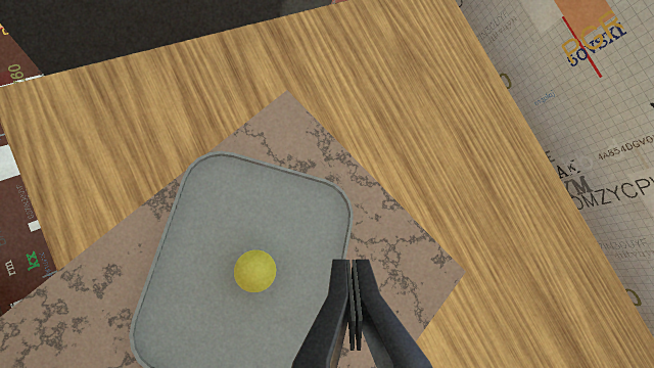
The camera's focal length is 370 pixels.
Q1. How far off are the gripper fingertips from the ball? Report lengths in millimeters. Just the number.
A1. 229

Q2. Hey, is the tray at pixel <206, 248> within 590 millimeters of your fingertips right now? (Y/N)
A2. Y.

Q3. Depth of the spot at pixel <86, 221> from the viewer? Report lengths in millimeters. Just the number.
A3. 375

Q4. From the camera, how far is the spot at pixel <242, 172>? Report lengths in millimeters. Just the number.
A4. 427

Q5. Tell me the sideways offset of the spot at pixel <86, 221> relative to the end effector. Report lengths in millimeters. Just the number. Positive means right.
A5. -253

